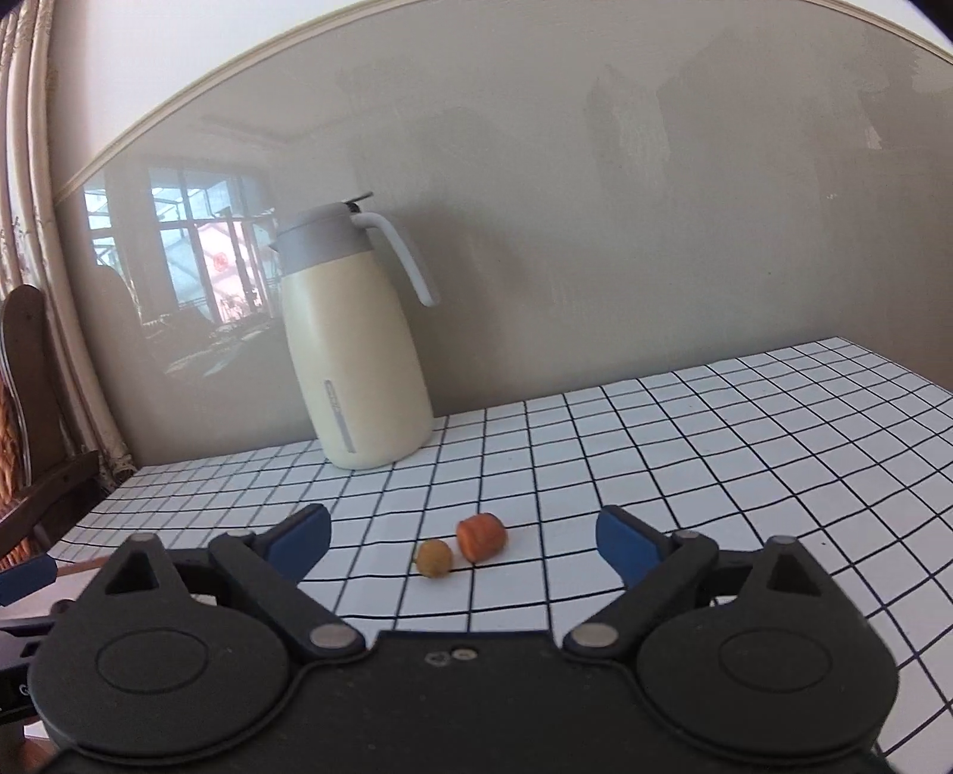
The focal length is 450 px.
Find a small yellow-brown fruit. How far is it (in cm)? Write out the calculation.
Location: (433, 556)
Edges: (413, 559), (454, 559)
Size in pixels = 454 − 413 = 41 px
Physical size ≈ 2.7 cm
Depth = focal length × physical size / size in pixels = 450 × 2.7 / 41 = 29.6 cm
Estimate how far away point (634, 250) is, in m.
0.481
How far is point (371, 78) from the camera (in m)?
0.428
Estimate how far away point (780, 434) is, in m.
0.319
